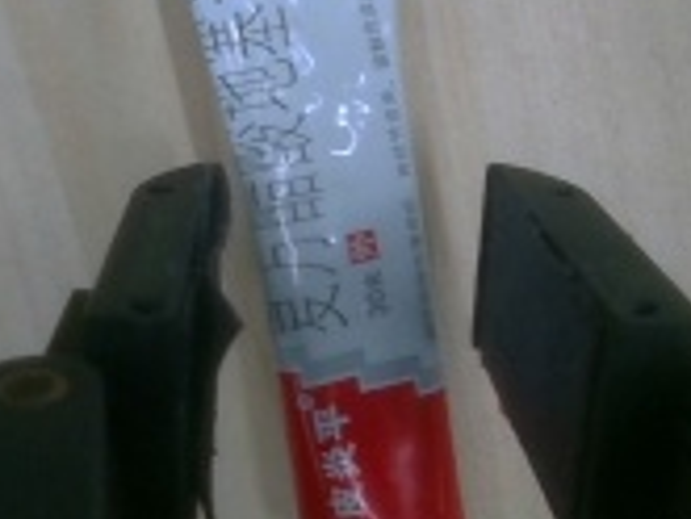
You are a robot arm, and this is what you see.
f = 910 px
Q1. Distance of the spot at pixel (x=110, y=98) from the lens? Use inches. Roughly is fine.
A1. Roughly 5 inches.

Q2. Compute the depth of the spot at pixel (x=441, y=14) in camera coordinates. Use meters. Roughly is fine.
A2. I'd say 0.12 meters.

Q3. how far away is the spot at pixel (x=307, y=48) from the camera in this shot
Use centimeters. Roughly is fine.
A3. Depth: 11 centimeters.

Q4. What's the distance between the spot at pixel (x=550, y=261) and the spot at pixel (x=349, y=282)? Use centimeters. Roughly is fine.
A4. My estimate is 3 centimeters.

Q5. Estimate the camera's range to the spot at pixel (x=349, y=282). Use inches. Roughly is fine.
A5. Maybe 4 inches.

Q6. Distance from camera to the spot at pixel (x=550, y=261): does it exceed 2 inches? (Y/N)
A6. Y

